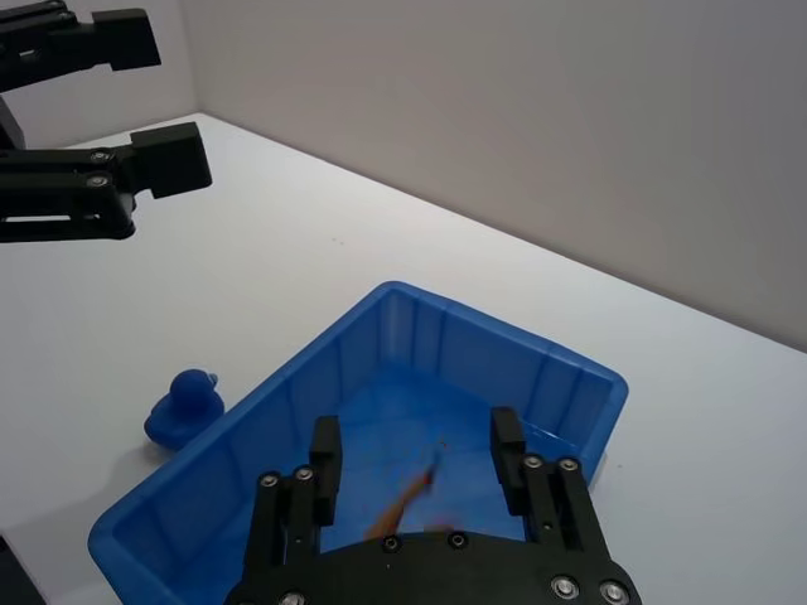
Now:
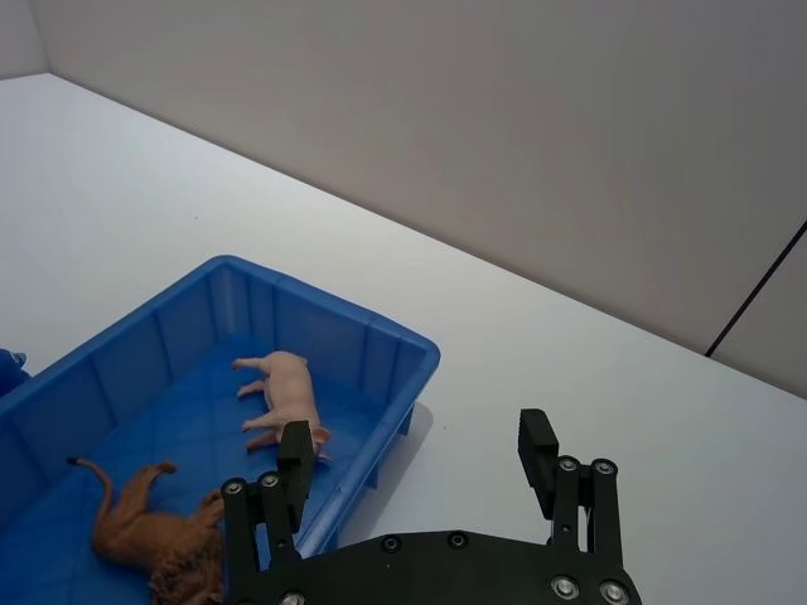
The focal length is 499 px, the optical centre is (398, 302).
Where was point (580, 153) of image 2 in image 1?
[761, 169]
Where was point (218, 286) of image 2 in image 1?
[386, 312]
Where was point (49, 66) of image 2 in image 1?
[201, 105]
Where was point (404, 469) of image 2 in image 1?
hidden
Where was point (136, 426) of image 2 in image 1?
hidden
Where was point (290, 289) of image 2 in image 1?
[461, 315]
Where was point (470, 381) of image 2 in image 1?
[641, 415]
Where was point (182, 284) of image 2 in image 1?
[358, 309]
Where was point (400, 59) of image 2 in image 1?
[551, 81]
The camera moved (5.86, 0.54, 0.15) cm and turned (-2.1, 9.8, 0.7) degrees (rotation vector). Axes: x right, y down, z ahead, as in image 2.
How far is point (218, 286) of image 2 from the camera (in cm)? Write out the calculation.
In image 1: (386, 312)
Lens distortion: small
With the camera's turn undone = (386, 312) rotated by (2.1, -9.8, -0.7) degrees = (299, 294)
Disparity in x = 299 - 218 = 81 px
Pixels from centre = 299 - 398 = -99 px
Depth = (focal length · move right - pixels from centre · move ahead) / disparity = (499 · 5.86 - (-99) · 0.15) / 81 = (2924.14 - (-14.85)) / 81 = 2938.99 / 81 = 36.3 cm
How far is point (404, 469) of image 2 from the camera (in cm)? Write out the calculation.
In image 1: hidden, so can't triangulate
Estimated depth ≈ 32.6 cm
